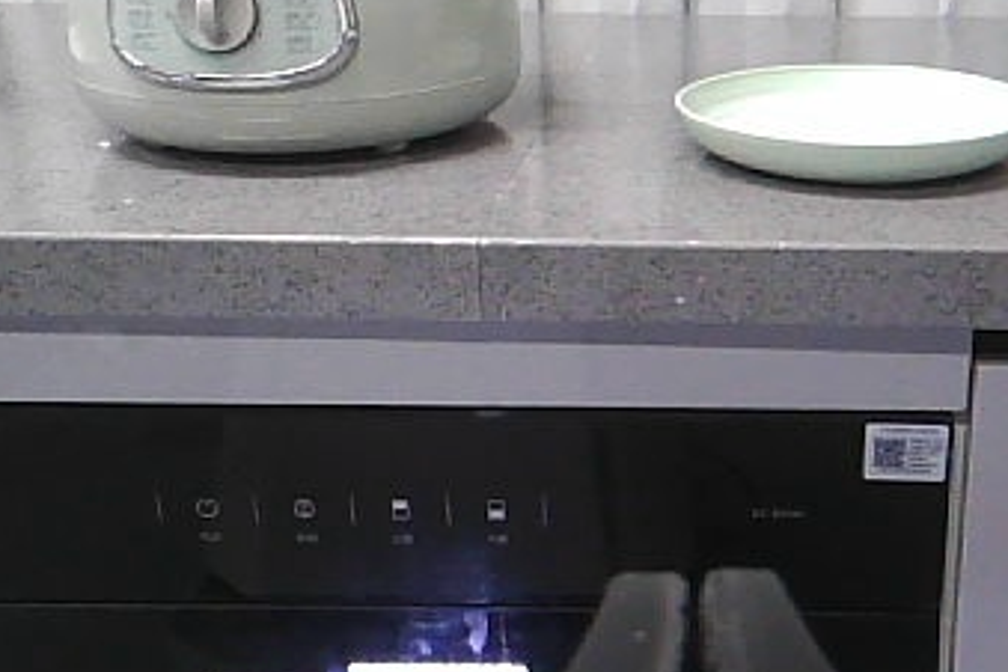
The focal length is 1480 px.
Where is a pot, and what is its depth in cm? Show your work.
Location: (239, 25)
Edge pixels: (67, 14), (516, 10)
Span in the image = √((516 - 67)² + (14 - 10)²) = 449 px
Actual span ≈ 24.0 cm
Depth = focal length × actual span / span in the image = 1480 × 24.0 / 449 = 79.1 cm
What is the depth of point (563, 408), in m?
0.724
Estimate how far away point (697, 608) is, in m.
0.112
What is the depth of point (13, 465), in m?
0.755
